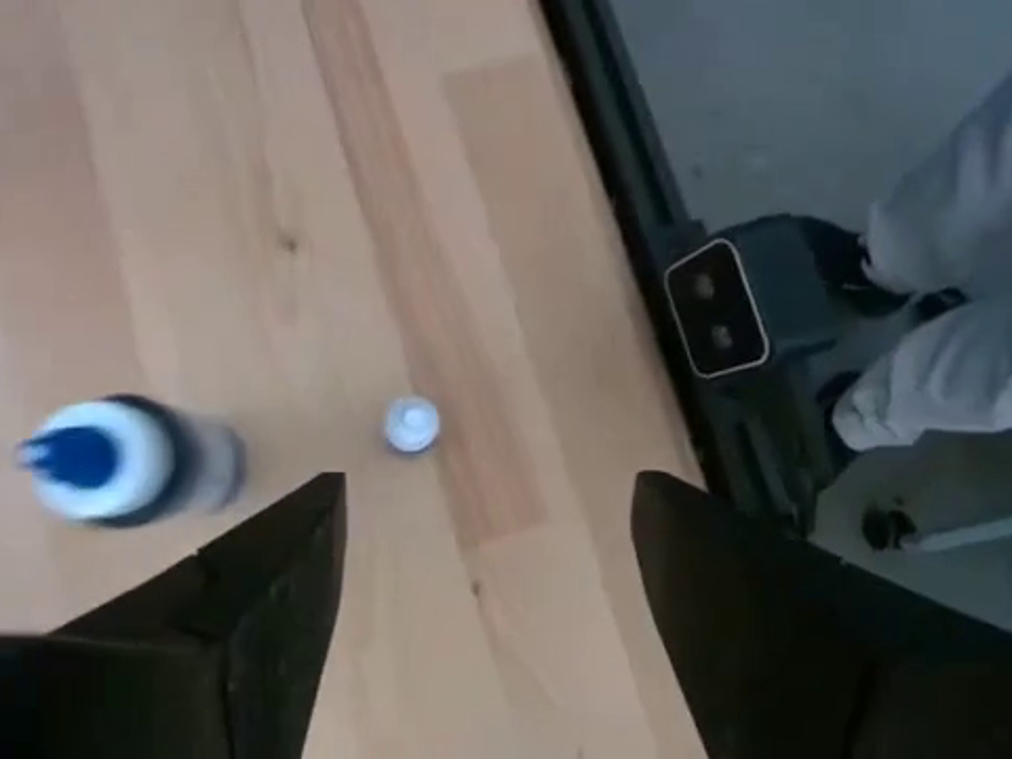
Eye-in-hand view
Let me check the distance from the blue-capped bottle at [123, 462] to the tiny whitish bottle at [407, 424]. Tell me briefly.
About 9.1 centimetres.
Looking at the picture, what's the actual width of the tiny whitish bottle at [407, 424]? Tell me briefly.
Approximately 1.7 centimetres.
